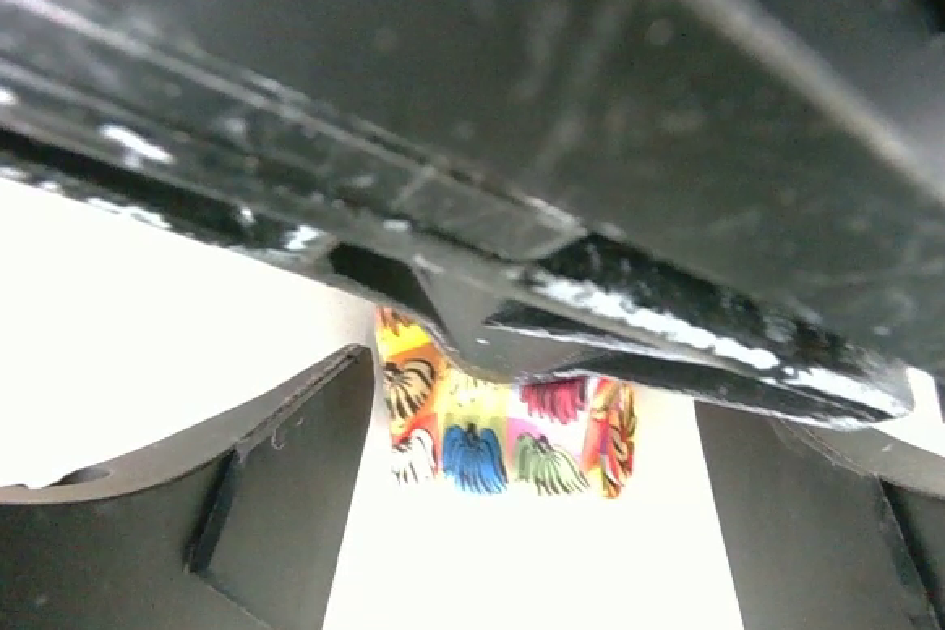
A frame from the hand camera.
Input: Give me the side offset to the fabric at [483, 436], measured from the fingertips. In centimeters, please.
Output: left 0.9 cm
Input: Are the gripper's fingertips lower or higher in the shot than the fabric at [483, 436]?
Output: higher
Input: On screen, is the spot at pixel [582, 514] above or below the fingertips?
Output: below
